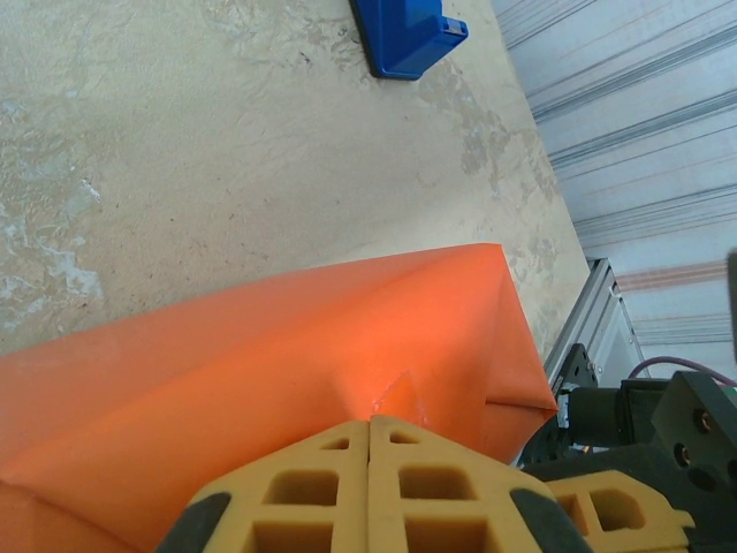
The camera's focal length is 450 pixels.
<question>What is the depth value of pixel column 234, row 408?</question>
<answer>0.08 metres</answer>
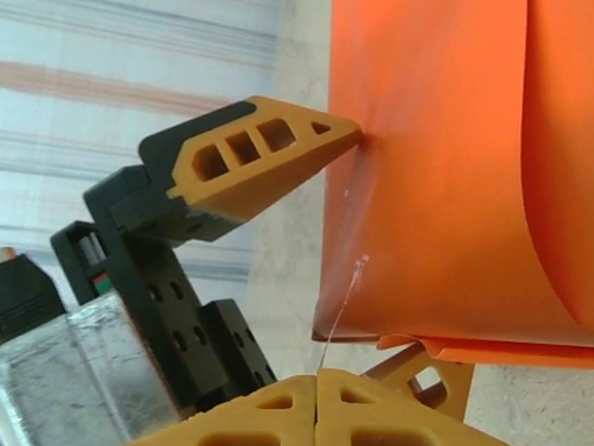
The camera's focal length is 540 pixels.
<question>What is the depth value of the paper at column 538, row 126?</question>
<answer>0.09 metres</answer>
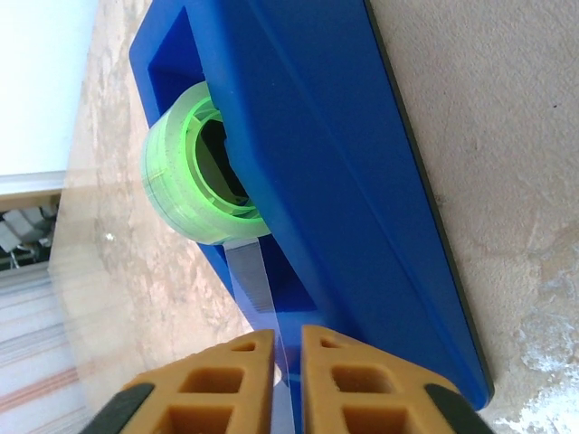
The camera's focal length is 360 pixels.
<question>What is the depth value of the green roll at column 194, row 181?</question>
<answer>0.09 metres</answer>
